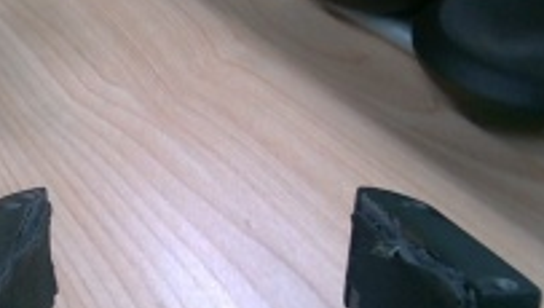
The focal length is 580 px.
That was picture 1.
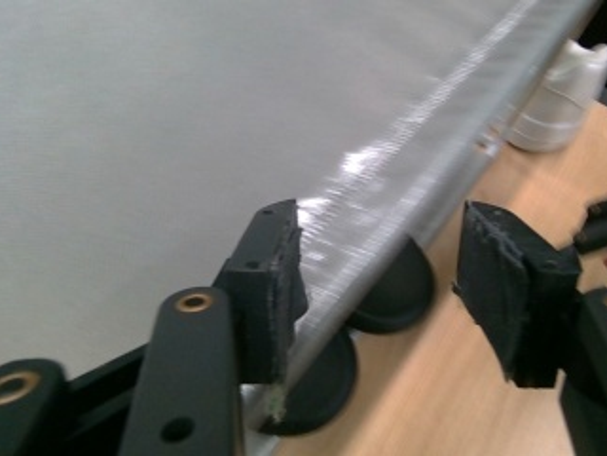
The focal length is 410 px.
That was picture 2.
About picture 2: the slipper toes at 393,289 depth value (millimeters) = 290
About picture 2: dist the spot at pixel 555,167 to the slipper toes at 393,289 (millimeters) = 245
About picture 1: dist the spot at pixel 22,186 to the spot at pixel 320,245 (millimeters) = 128
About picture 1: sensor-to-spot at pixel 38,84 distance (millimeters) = 283
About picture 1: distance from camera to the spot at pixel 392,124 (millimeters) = 256
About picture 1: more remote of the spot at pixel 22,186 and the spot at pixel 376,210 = spot at pixel 22,186
